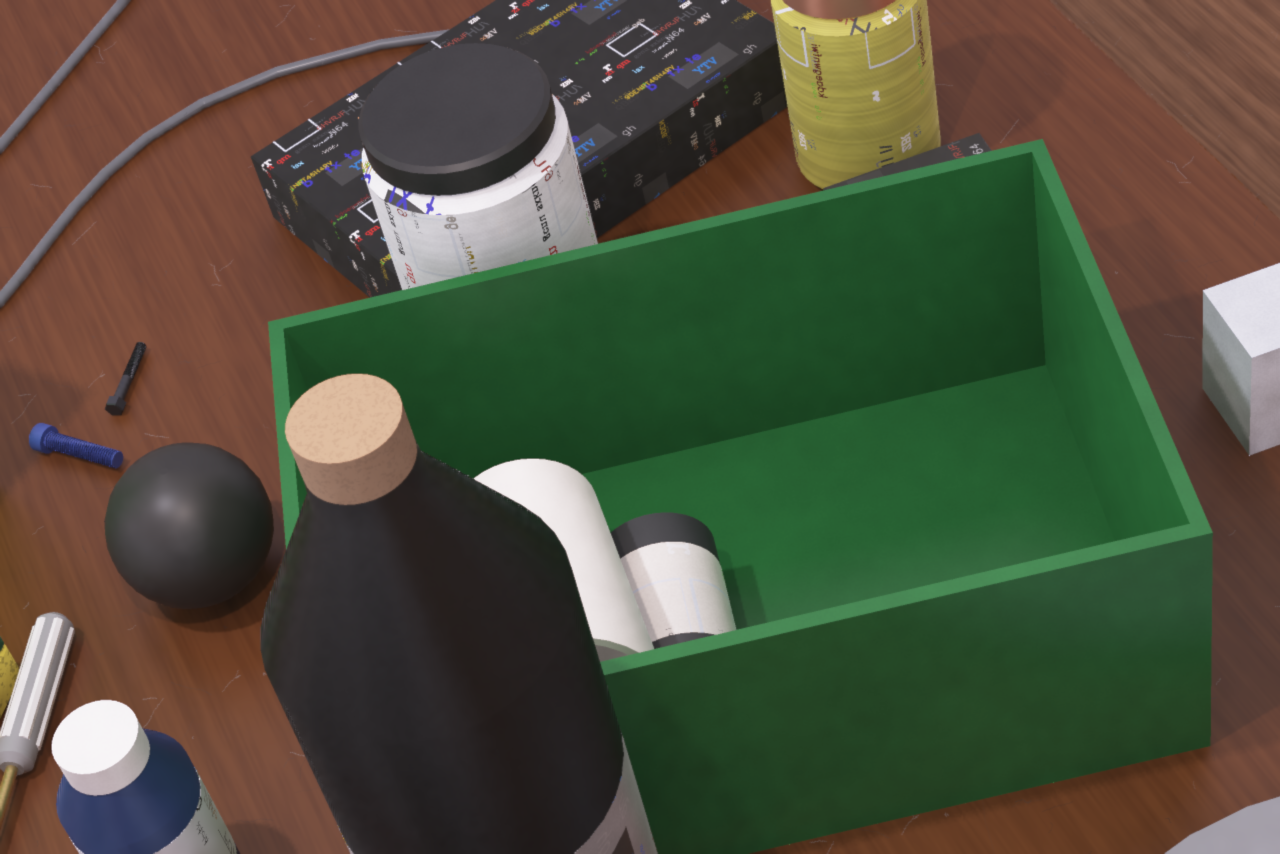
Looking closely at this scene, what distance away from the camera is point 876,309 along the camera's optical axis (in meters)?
0.957

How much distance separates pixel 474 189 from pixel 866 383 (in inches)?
7.24

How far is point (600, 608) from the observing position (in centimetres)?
83.1

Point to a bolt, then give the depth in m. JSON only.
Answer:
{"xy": [72, 446], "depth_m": 1.050}

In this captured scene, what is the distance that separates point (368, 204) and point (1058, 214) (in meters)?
0.334

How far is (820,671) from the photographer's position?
797 mm

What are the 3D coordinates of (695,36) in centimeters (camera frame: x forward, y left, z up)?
(111.8, -2.6, 18.0)

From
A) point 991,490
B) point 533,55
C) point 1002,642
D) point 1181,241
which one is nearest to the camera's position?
point 1002,642

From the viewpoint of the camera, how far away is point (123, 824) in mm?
827

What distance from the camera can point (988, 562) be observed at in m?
0.933

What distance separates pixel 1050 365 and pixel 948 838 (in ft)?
0.720

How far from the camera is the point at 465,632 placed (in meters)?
0.629

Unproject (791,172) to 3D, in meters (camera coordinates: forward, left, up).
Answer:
(1.105, -0.069, 0.116)

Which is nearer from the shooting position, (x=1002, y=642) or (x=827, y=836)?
(x=1002, y=642)

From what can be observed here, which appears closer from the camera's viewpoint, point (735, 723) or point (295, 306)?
point (735, 723)

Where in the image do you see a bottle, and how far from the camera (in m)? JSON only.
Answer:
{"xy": [438, 652], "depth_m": 0.627}

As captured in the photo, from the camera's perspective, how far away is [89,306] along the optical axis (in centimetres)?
112.3

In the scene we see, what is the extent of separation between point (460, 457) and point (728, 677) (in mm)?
225

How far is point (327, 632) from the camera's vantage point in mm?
630
